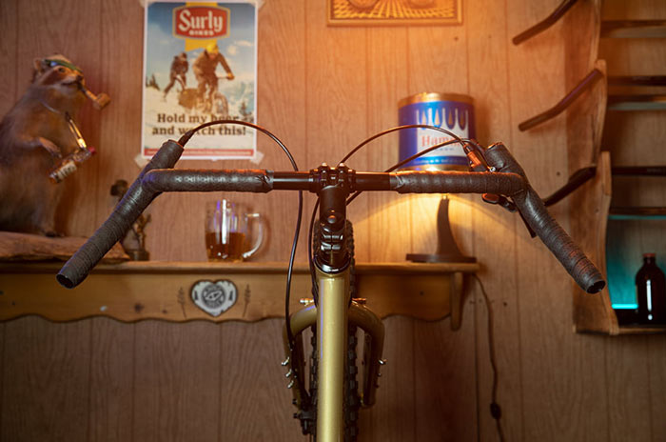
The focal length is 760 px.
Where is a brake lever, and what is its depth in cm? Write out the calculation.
Location: (506, 206)
Opposite edges: (483, 193), (536, 233)
Span in pixels = sqrt((536 - 483)**2 + (233 - 193)**2) = 66 px
Physical span ~ 8.6 cm
Distance from the camera = focal length * physical span / span in pixels = 760 * 8.6 / 66 = 99.0 cm
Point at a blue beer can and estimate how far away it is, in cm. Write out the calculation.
Location: (439, 117)
Opposite edges: (427, 170), (443, 93)
Span in pixels = sqrt((443 - 427)**2 + (170 - 93)**2) = 79 px
Physical span ~ 17.6 cm
Distance from the camera = focal length * physical span / span in pixels = 760 * 17.6 / 79 = 169.3 cm
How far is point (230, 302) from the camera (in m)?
1.750
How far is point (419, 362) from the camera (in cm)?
181.6
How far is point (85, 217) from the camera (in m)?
1.845
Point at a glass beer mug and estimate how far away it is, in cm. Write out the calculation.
Location: (230, 231)
Opposite edges: (215, 201), (244, 259)
Span in pixels = sqrt((244 - 215)**2 + (259 - 201)**2) = 65 px
Physical span ~ 14.5 cm
Distance from the camera = focal length * physical span / span in pixels = 760 * 14.5 / 65 = 169.5 cm
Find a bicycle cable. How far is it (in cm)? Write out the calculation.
Location: (298, 221)
Opposite edges: (235, 120), (303, 392)
Span in pixels = sqrt((303 - 235)**2 + (392 - 120)**2) = 280 px
Physical span ~ 36.6 cm
Distance from the camera = focal length * physical span / span in pixels = 760 * 36.6 / 280 = 99.3 cm
